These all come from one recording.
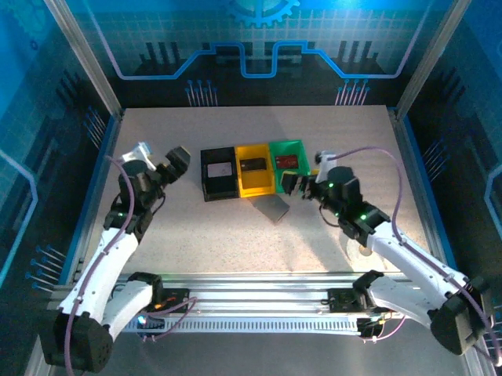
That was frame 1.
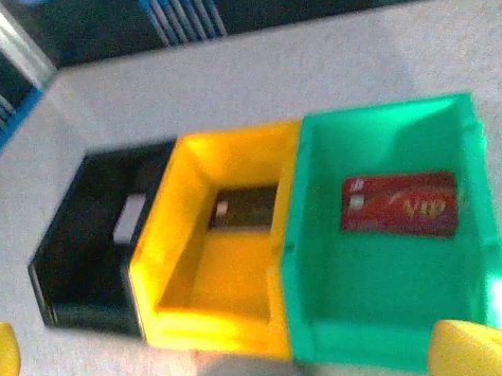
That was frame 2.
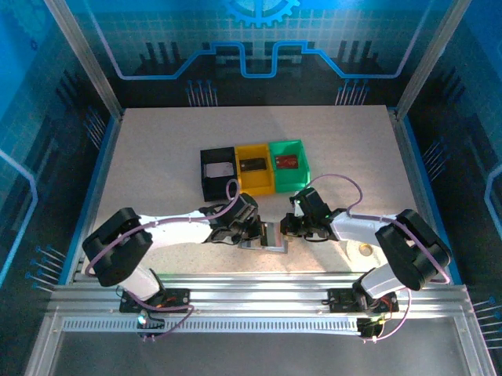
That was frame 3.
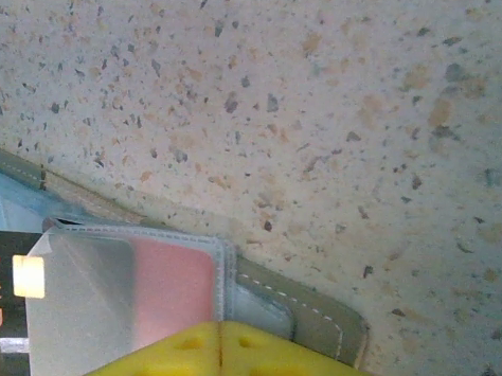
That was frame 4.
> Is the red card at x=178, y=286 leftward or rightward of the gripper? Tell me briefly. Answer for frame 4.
left
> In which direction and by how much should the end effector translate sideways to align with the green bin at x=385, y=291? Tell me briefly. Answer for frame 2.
Something like 12.1cm to the right.
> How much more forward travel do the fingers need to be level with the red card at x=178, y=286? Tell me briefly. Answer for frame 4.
Looks like 0.9cm.
